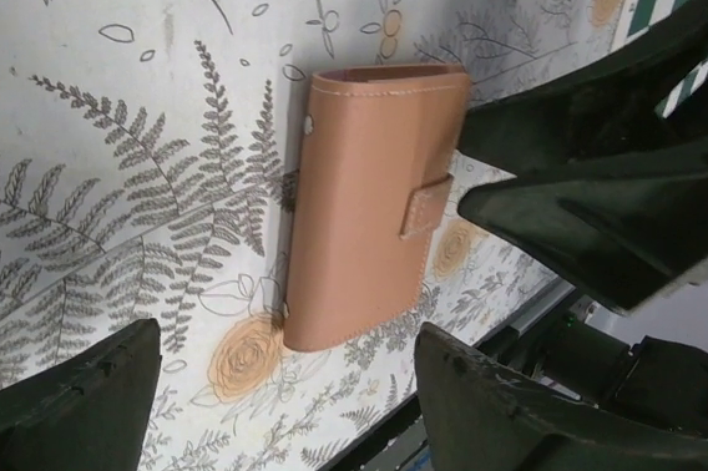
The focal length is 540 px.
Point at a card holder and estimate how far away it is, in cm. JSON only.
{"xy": [370, 203], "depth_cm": 19.0}
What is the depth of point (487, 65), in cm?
24.4
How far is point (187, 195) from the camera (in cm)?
16.0
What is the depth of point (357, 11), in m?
0.175
